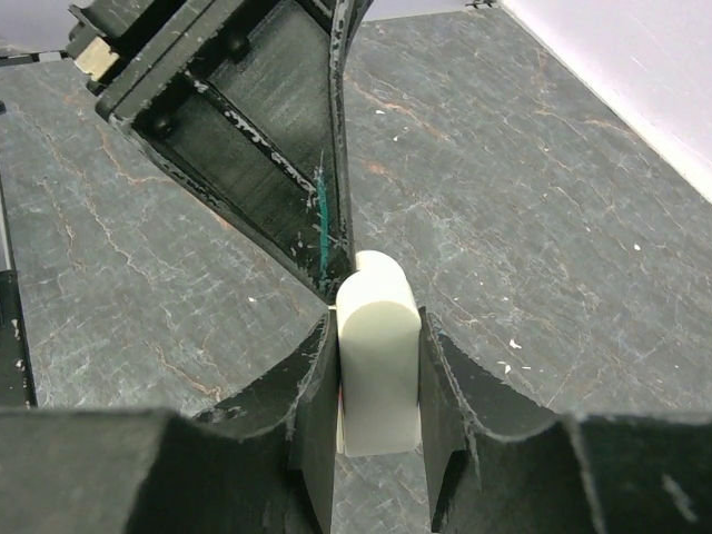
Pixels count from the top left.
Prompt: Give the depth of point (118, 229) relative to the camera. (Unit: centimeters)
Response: 43.1 centimeters

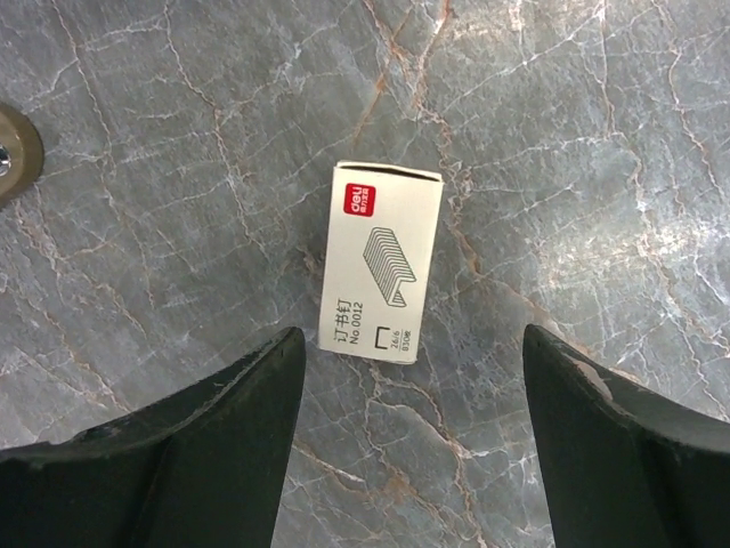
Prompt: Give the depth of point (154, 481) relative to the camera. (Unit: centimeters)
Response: 6.7 centimeters

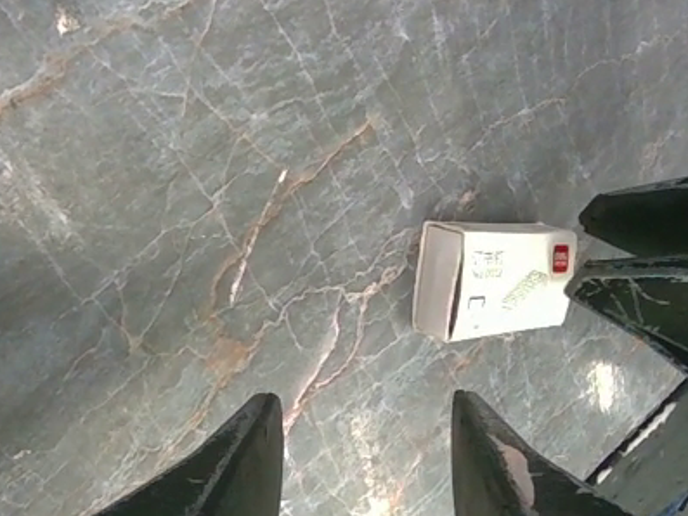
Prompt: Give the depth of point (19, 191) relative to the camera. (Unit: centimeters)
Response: 13.8 centimeters

